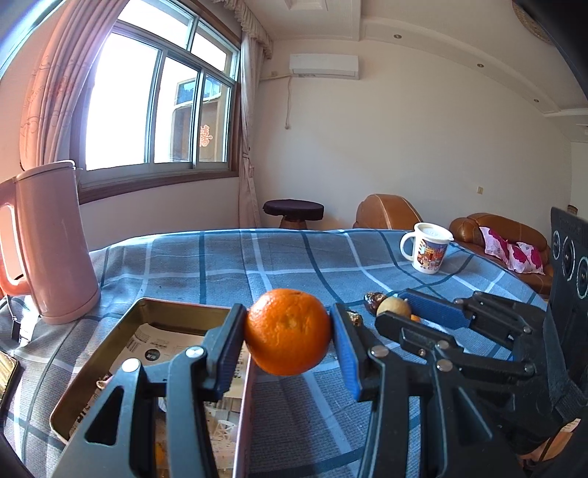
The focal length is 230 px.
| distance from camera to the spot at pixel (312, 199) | 254.3 centimetres |
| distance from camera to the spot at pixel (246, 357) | 21.9 centimetres |
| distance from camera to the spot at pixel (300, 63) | 190.1 centimetres |
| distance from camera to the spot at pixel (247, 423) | 12.2 centimetres |
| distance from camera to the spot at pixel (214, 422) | 14.2 centimetres |
